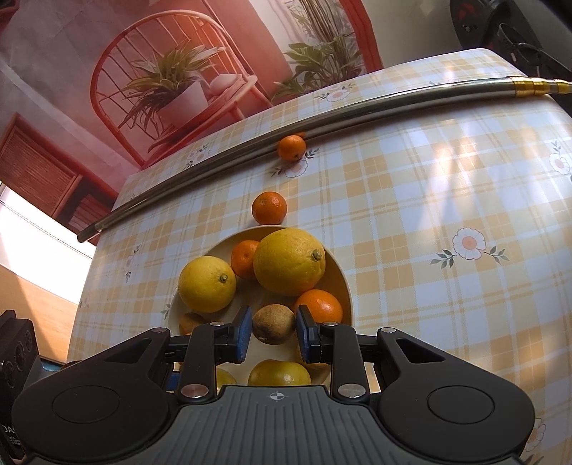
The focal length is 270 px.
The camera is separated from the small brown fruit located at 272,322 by 13 centimetres.
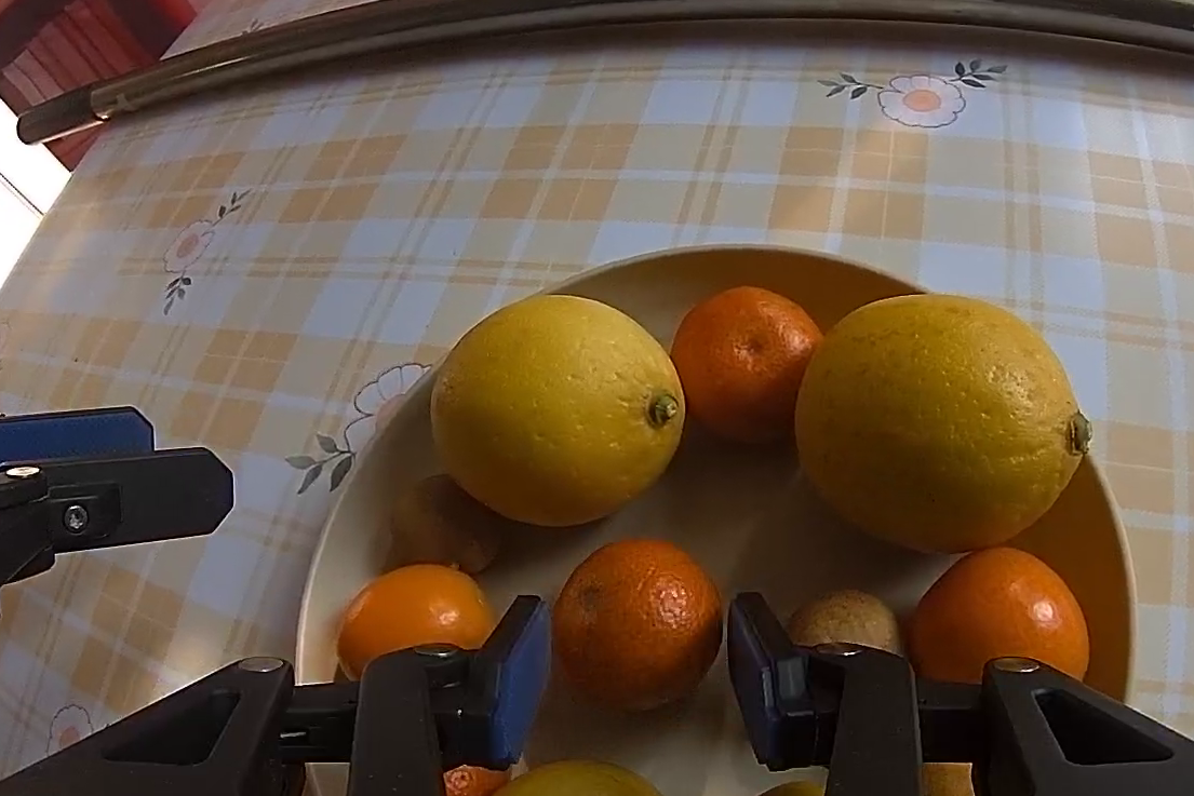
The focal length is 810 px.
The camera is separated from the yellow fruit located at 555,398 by 17 centimetres.
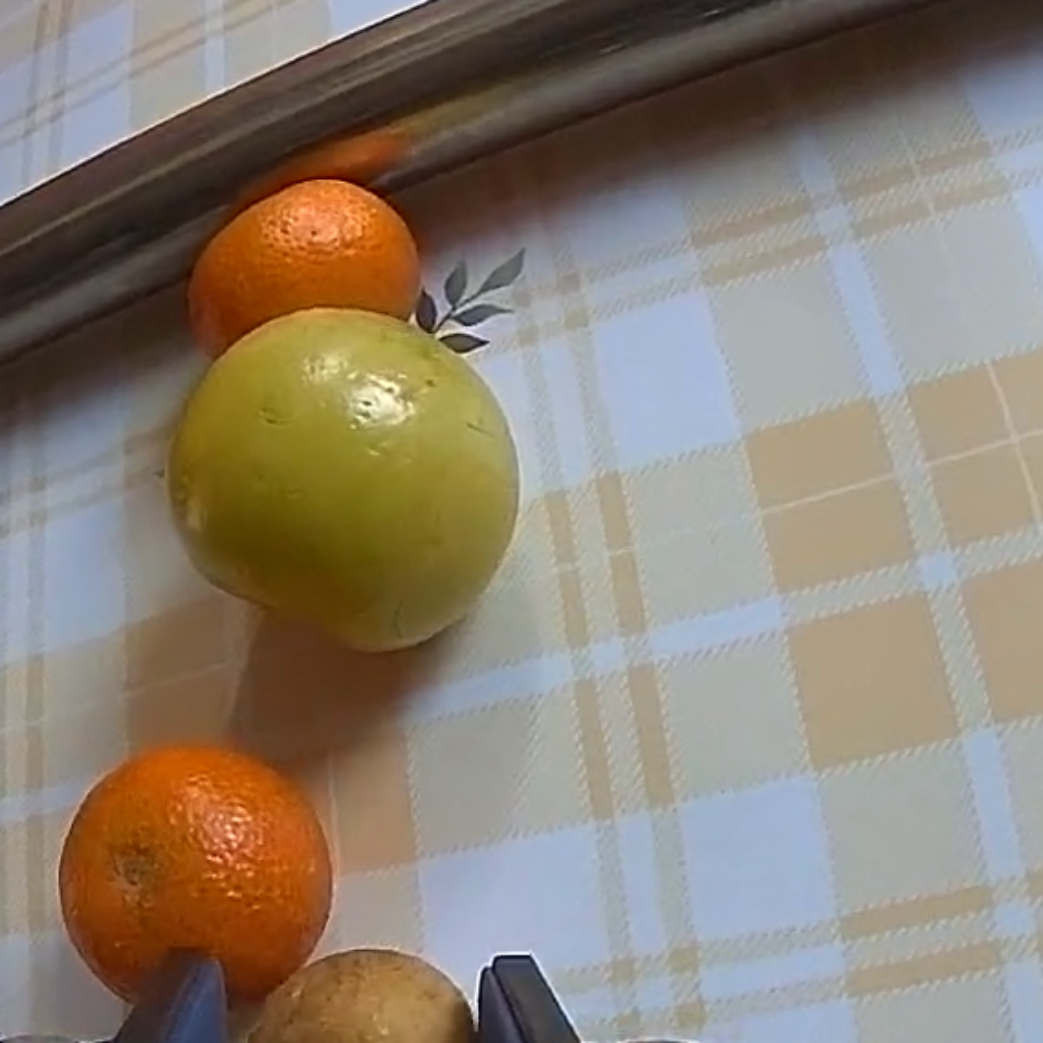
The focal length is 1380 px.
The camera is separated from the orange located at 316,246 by 19 centimetres.
